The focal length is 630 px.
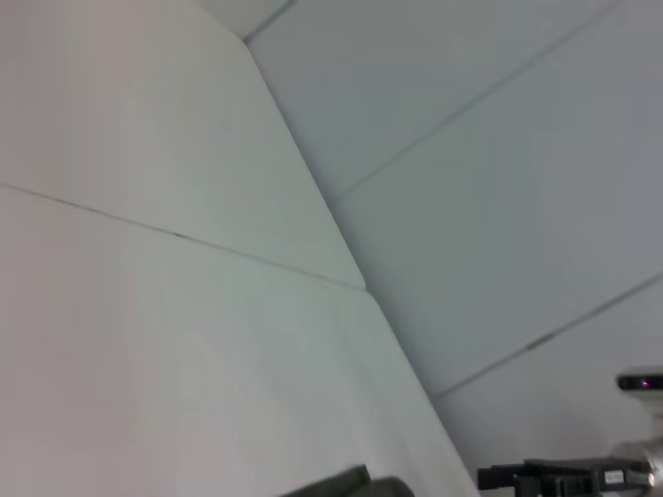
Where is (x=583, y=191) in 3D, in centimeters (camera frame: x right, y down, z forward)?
(38.1, -9.1, 93.5)

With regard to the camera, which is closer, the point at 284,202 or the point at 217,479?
the point at 217,479

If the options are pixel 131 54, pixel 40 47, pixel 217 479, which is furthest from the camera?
pixel 131 54

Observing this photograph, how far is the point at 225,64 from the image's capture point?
108.1 centimetres

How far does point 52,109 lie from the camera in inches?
22.21

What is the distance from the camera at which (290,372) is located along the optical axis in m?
0.656

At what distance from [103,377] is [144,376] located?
0.040 m

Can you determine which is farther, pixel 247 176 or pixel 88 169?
pixel 247 176

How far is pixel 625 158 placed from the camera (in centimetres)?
91.5

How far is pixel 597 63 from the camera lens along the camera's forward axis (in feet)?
3.132

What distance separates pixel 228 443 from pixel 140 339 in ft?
0.357

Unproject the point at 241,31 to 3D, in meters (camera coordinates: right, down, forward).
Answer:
(-0.163, -0.438, 1.256)

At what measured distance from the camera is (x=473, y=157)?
1.023 metres

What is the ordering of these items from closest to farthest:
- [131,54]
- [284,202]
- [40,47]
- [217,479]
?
[217,479], [40,47], [131,54], [284,202]

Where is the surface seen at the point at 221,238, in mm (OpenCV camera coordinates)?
(-114, -15, 696)

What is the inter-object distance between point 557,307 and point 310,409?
46.1 cm

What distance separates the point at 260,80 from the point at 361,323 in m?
0.558

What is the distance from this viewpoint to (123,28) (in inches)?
31.53

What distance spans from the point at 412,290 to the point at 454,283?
0.230 feet

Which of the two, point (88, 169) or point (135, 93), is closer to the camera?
point (88, 169)

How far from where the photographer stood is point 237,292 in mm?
659

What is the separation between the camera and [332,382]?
72.6 centimetres

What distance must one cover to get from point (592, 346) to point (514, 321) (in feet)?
0.364
